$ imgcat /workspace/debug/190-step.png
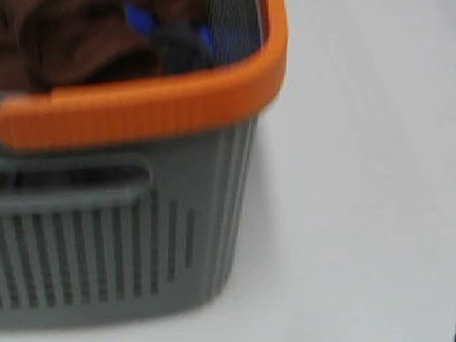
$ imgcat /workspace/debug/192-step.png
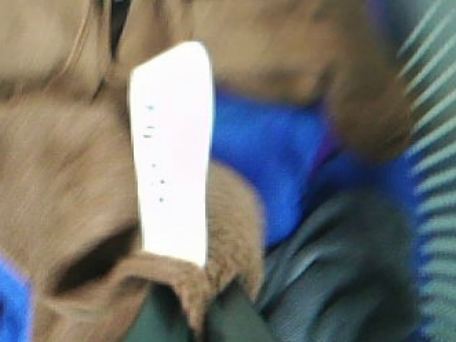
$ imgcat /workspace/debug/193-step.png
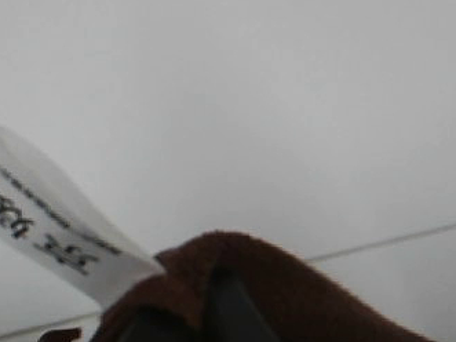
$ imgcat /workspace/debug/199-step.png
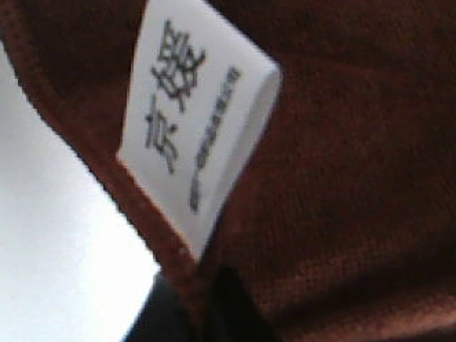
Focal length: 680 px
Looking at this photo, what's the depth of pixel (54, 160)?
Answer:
approximately 16.3 cm
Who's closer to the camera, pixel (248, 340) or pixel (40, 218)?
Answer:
pixel (248, 340)
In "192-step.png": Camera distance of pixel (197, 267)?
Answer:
approximately 11.0 cm
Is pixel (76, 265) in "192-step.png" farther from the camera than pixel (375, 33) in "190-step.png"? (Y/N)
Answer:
N
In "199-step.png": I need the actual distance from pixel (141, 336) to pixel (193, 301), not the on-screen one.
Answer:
approximately 1.2 cm
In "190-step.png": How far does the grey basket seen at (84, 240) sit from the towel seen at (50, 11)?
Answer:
approximately 16.0 cm
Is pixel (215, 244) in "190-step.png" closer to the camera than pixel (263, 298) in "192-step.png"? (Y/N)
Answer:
N
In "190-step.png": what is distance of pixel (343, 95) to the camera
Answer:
approximately 61.5 cm
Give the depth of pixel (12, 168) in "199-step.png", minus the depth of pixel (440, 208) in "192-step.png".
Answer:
-15.9 cm
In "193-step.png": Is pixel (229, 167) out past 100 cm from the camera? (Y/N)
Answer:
N
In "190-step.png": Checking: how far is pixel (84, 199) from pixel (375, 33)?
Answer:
approximately 43.6 cm
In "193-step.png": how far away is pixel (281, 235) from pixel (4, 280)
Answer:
approximately 21.3 cm
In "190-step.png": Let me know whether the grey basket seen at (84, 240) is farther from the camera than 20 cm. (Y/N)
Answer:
Y
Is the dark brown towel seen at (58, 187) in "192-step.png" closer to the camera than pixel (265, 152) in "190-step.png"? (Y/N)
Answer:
Y
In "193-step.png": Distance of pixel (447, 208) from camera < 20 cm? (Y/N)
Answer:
N
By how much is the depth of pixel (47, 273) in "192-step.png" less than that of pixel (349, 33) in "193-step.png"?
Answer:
33.8 cm
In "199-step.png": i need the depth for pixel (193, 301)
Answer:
approximately 10.3 cm
